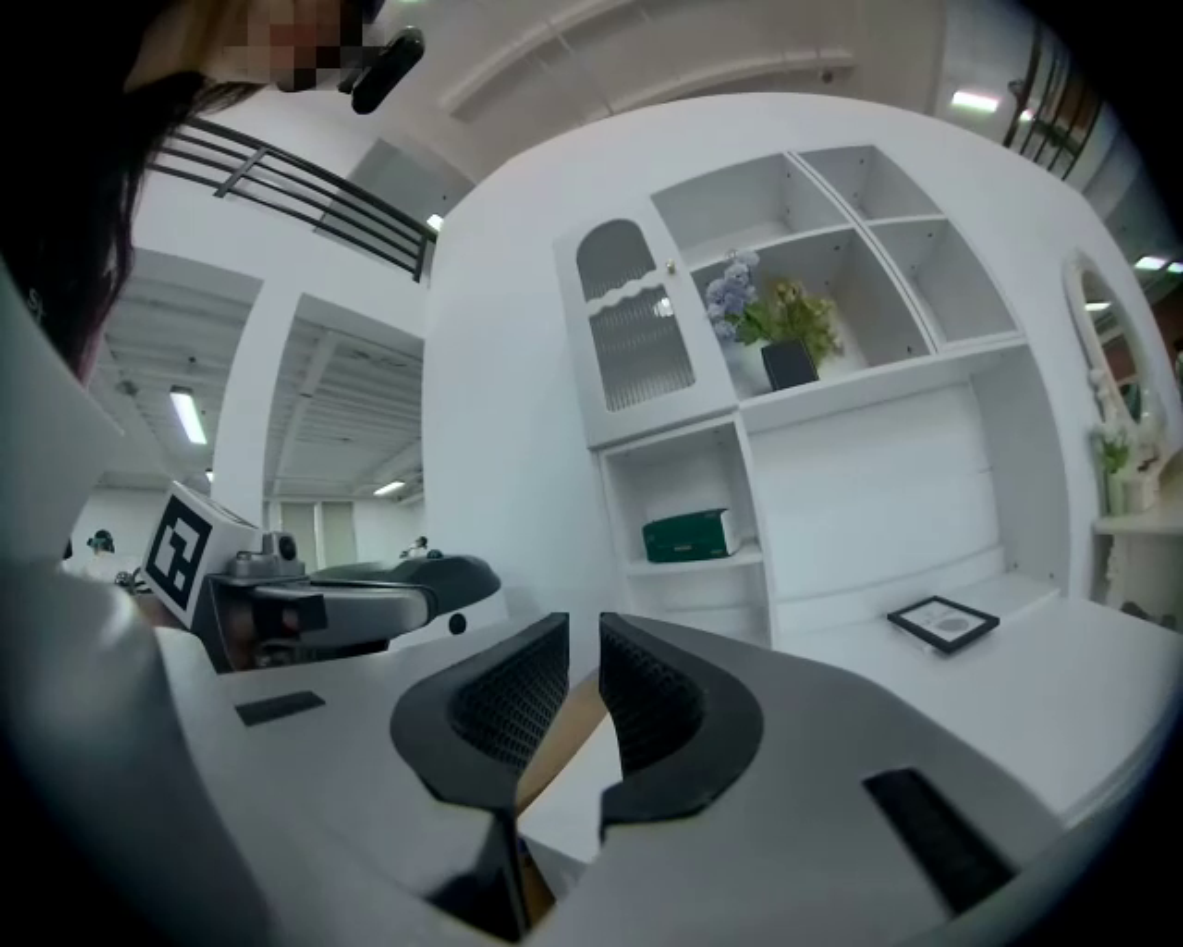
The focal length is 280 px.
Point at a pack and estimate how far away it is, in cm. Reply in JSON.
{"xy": [692, 537], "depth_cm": 46.8}
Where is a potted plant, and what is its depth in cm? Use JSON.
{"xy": [786, 333], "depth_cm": 45.5}
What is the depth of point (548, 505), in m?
0.918
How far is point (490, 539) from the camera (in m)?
1.052
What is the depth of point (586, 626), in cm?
81.3
